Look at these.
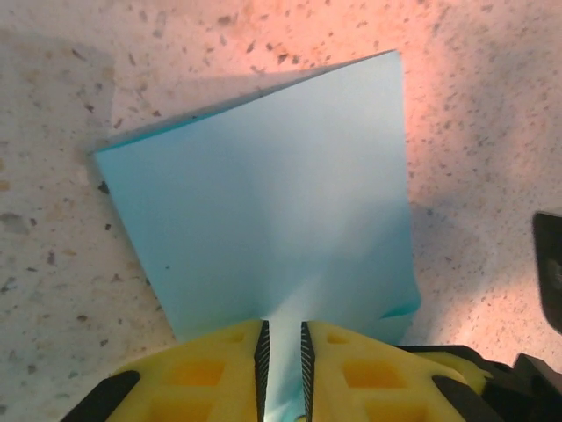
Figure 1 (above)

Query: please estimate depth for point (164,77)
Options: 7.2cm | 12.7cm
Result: 7.2cm
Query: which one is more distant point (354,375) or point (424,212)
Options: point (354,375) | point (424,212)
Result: point (424,212)
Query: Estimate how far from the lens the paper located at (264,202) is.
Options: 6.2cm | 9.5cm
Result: 9.5cm
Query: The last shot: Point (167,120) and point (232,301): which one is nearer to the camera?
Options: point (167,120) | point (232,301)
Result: point (167,120)
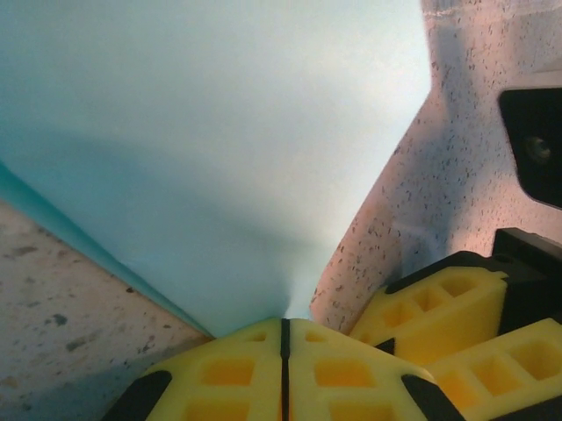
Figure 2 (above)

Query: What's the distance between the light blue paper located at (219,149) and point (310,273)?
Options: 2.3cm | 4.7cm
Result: 4.7cm
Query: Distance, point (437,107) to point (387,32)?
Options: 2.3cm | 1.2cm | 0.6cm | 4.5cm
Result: 4.5cm
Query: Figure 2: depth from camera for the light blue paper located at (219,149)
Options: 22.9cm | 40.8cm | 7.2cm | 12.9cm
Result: 7.2cm
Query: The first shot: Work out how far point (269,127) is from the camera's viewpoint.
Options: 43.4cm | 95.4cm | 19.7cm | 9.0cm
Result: 9.0cm
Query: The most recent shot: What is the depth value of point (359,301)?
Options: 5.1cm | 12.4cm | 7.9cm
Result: 12.4cm
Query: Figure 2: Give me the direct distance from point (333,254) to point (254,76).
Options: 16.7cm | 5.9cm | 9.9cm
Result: 5.9cm
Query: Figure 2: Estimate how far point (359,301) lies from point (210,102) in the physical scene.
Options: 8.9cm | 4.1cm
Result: 8.9cm
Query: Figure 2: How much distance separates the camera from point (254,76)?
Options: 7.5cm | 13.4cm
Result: 7.5cm
